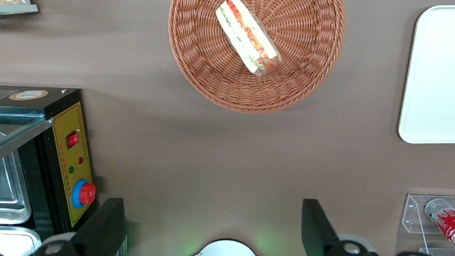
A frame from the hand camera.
**how should u move the fingers to reach the basket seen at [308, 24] (side, height, depth)**
right: 5.5 inches / up: 5.2 inches / forward: 15.7 inches

